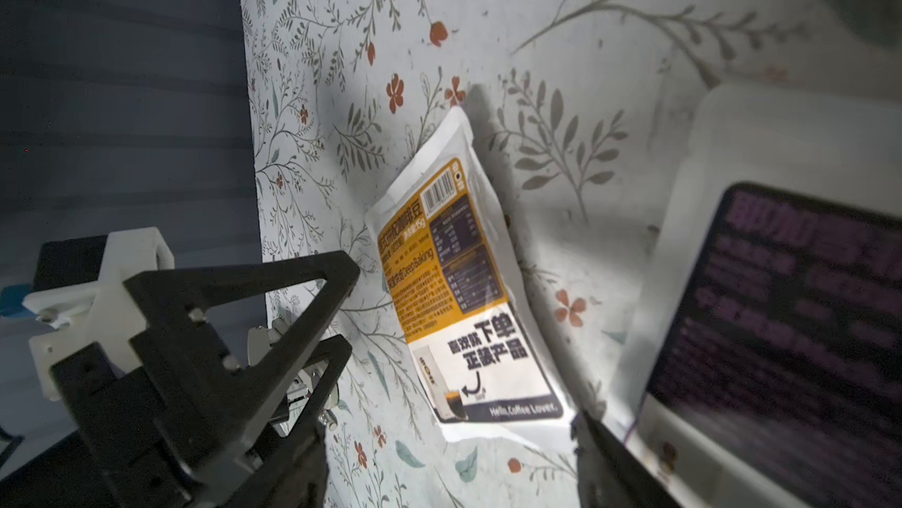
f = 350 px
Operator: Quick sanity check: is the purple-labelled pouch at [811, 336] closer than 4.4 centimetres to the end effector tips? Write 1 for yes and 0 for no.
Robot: 0
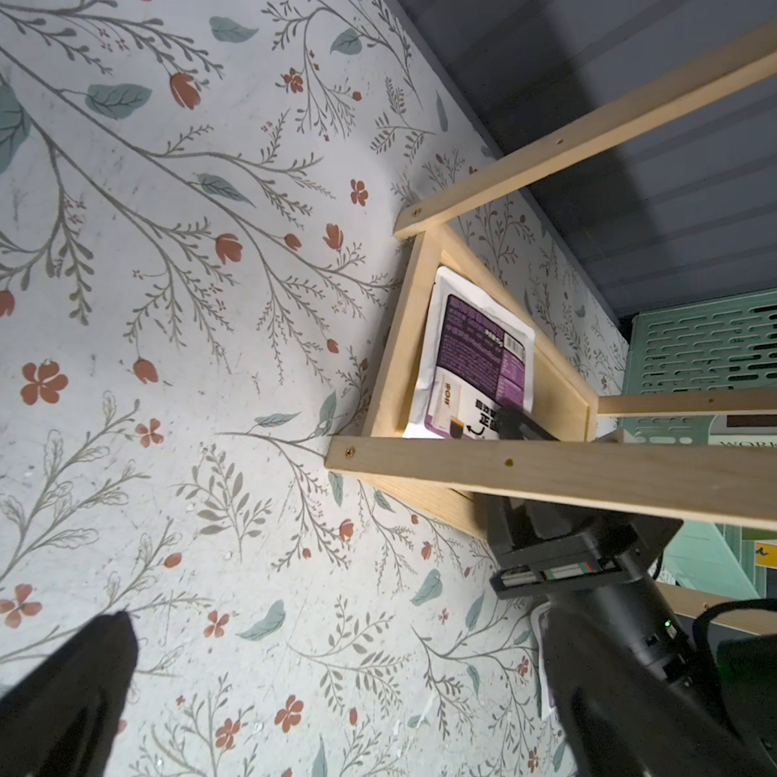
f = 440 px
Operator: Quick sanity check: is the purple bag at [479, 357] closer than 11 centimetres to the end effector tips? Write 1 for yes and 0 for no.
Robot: 0
